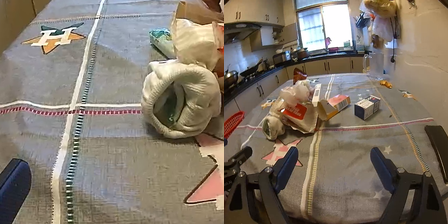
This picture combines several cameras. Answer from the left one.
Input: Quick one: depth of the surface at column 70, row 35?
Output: about 36.8 cm
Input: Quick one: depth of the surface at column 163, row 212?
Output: about 15.2 cm
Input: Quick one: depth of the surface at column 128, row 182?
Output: about 17.4 cm
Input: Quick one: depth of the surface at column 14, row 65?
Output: about 31.4 cm
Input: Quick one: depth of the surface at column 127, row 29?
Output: about 36.4 cm
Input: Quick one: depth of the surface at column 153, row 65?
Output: about 20.6 cm
